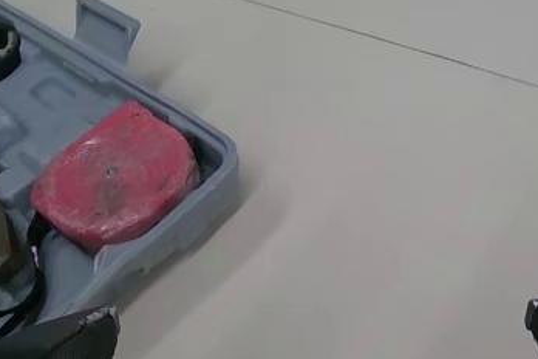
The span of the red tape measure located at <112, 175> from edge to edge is 5.7 cm.
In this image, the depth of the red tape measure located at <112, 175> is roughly 22.0 cm.
